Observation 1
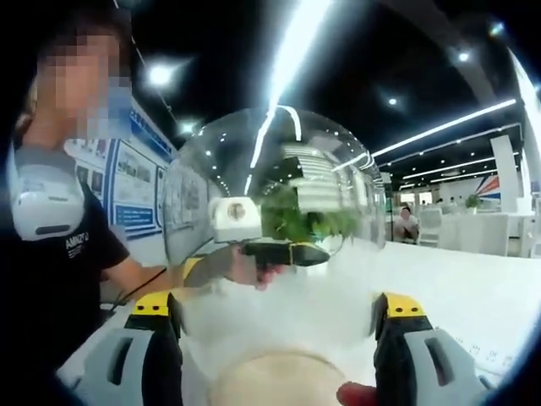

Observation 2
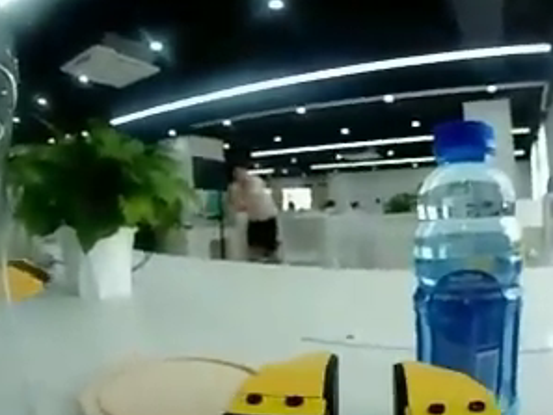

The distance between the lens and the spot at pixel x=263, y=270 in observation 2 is 4 ft.
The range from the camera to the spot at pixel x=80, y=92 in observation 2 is 16 ft.
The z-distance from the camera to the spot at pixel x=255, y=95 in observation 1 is 8 ft.
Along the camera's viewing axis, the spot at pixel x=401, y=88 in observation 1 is 6 ft out.
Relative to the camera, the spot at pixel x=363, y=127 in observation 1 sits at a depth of 10 ft.
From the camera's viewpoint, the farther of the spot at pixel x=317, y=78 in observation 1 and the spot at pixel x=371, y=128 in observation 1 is the spot at pixel x=371, y=128 in observation 1.
